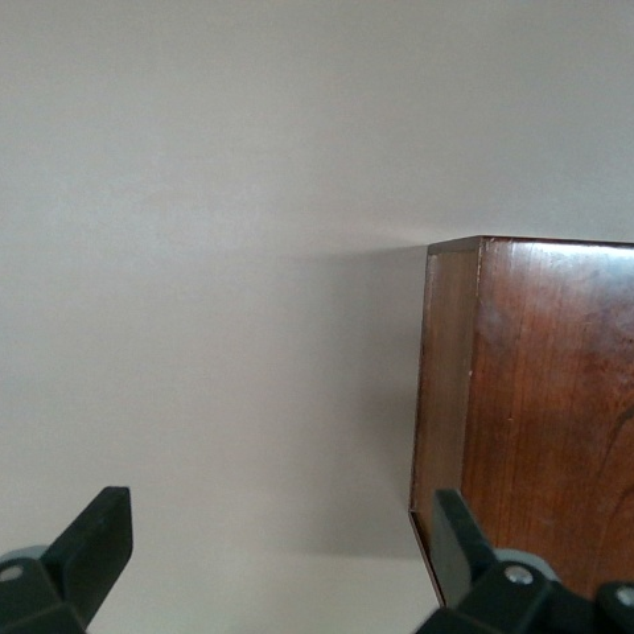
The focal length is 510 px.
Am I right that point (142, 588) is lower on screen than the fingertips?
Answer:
Yes.
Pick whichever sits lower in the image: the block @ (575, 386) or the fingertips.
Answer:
The fingertips.
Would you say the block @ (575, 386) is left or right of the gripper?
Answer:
Right.
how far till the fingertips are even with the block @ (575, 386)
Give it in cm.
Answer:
26.1 cm.
